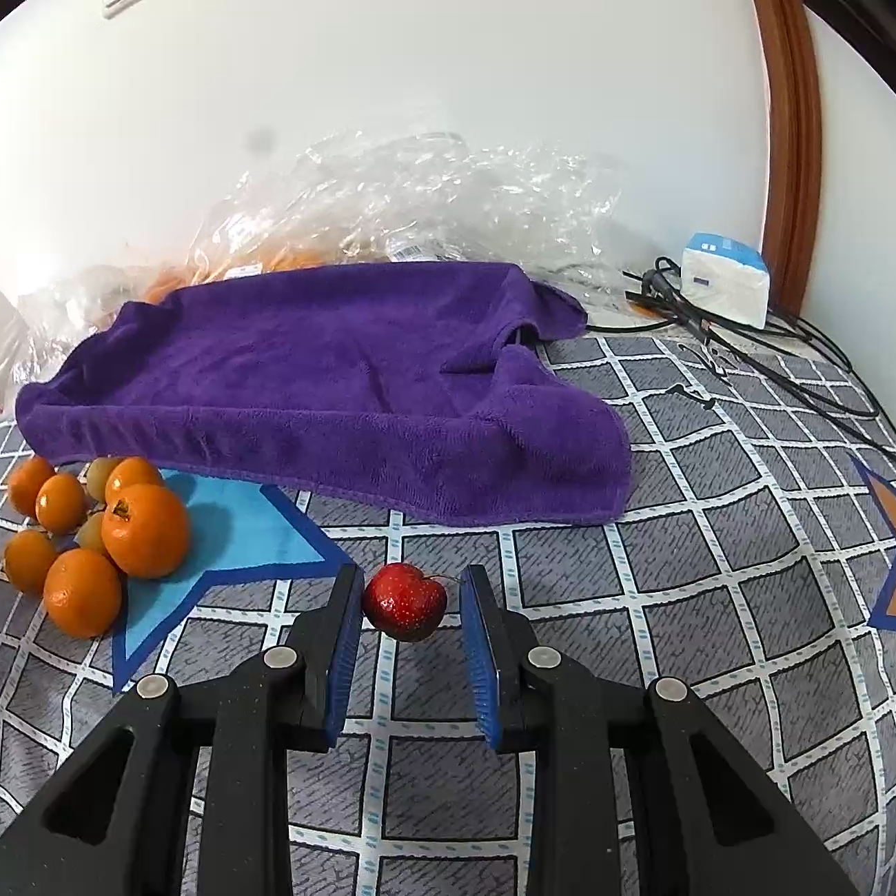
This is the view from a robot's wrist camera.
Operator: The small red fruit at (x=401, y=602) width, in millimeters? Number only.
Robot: 22
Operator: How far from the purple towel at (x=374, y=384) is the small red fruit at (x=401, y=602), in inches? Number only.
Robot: 5.8
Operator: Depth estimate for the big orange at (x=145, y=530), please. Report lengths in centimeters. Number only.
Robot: 14.3
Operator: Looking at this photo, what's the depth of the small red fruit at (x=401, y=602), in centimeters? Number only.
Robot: 10.8
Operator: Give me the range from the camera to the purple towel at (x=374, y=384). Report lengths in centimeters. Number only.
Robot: 23.0
